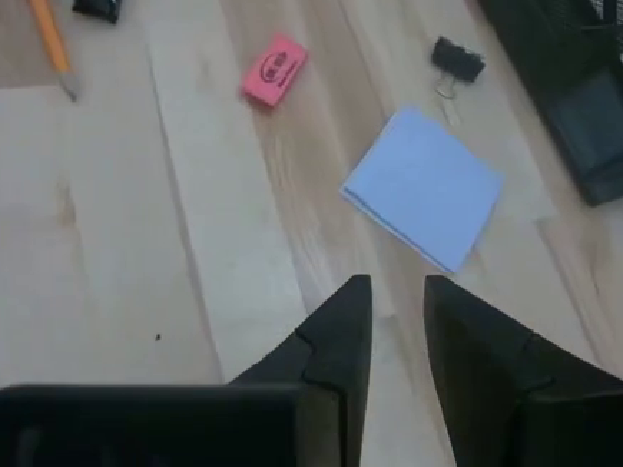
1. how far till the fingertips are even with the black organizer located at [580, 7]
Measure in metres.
Approx. 0.268 m.
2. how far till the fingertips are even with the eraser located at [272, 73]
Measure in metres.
Approx. 0.166 m.
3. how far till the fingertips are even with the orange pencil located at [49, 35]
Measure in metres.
Approx. 0.138 m.
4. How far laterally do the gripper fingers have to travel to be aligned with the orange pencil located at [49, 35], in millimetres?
Left by 155 mm.
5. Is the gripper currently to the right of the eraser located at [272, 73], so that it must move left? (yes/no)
Yes.
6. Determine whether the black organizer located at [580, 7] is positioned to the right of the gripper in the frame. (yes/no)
Yes.
